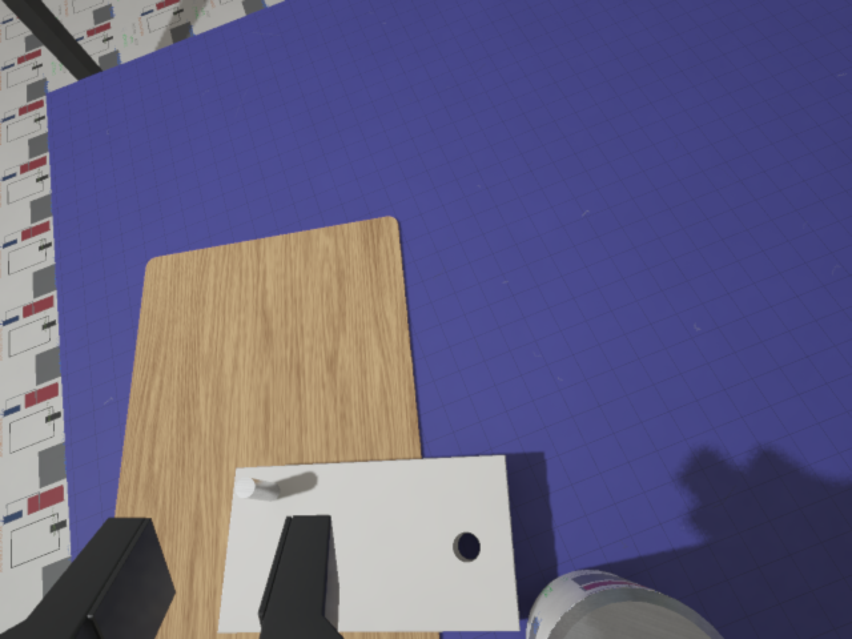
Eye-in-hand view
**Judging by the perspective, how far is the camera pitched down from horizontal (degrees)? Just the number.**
66

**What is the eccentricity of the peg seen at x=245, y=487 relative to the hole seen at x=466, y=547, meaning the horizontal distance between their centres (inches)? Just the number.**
5

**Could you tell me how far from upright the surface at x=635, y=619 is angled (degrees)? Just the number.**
90

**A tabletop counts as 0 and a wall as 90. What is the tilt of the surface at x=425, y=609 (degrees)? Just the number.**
0

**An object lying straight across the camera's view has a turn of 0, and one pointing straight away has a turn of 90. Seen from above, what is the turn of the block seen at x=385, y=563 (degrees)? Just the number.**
2

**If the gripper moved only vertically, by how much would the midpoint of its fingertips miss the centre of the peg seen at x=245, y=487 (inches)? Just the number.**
3

